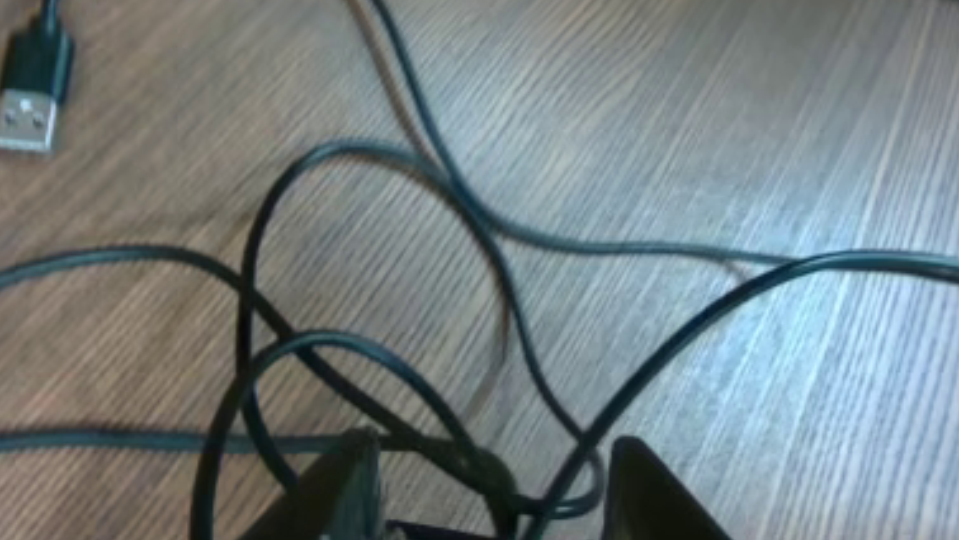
1. Report the depth value at the USB plug at pixel (36, 69).
198 mm
2. Relative to the claw's center line in the wrist camera, how far up or down is the USB plug at pixel (36, 69)?
10 mm up
3. How much left-right adjustment before the fingers are lined up with the USB plug at pixel (36, 69)?
112 mm left
